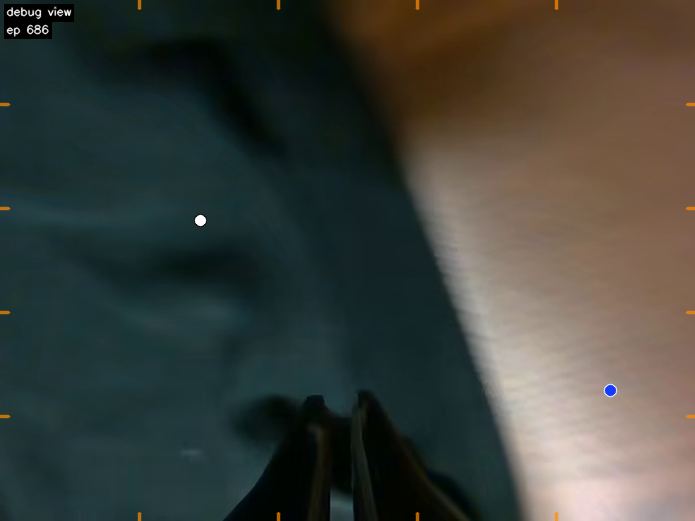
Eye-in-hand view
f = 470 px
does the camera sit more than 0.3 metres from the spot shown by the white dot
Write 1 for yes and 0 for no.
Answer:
0
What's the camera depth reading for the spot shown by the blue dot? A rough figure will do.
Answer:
approx. 0.16 metres
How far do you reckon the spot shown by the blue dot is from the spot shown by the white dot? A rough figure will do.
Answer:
approx. 0.15 metres
